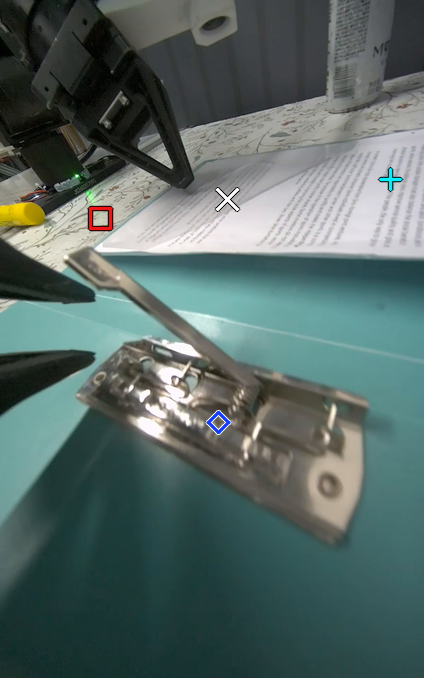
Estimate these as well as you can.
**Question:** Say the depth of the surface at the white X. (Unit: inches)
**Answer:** 7.9 in.

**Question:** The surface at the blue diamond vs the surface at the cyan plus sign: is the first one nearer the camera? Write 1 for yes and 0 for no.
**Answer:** 1

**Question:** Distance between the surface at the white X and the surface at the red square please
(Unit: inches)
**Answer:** 5.5 in.

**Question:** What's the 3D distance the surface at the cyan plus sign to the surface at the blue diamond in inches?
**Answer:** 7.1 in.

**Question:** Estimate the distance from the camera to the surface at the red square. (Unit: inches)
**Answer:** 10.2 in.

